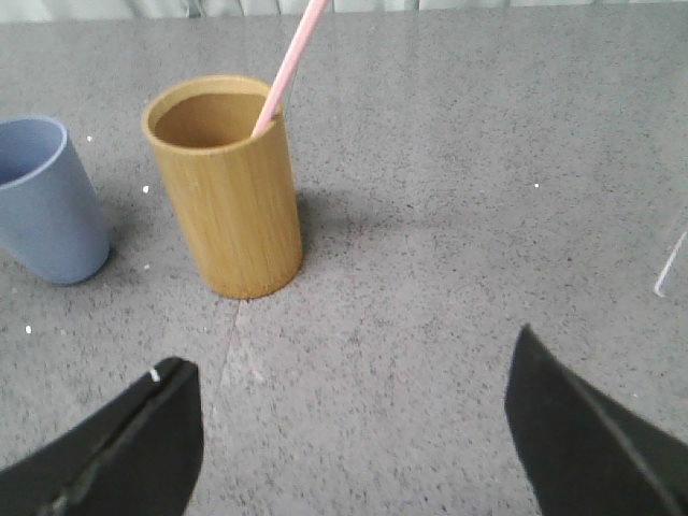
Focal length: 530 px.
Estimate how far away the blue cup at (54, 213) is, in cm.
38.7
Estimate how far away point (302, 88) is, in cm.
57.2
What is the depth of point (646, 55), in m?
0.569
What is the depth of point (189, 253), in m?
0.417
